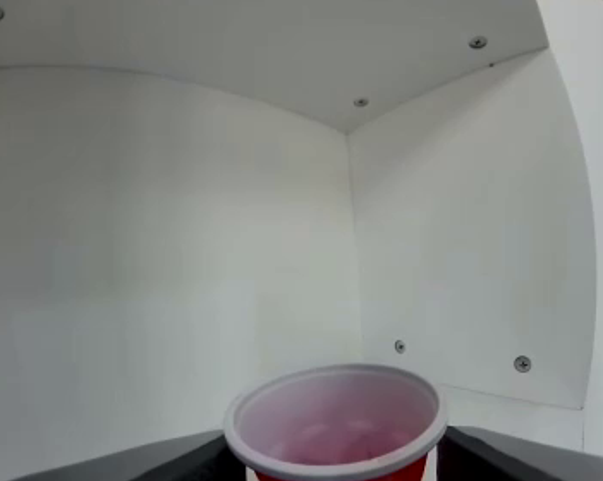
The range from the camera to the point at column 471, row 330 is 19.3 cm.
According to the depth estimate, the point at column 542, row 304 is 14.8 cm from the camera.
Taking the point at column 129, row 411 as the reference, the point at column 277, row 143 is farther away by 11.6 cm.
